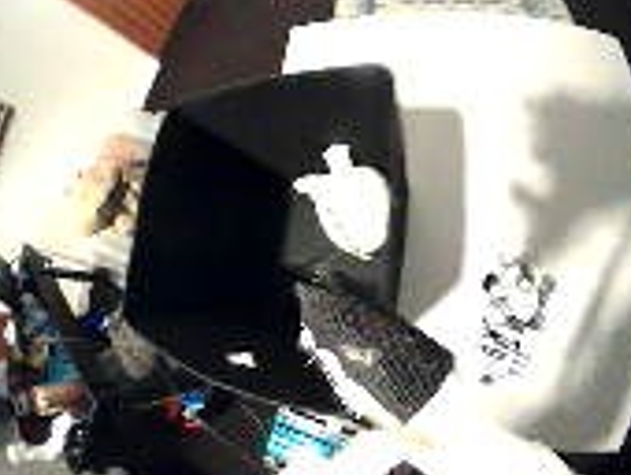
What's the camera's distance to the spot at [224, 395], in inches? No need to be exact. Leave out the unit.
46
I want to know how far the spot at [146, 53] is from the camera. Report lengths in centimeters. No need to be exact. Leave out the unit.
212
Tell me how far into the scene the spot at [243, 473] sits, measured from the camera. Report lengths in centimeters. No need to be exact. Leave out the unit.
116
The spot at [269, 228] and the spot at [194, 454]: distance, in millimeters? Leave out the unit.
1600
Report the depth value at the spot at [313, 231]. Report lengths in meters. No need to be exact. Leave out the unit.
0.52
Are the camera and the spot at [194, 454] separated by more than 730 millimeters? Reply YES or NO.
YES
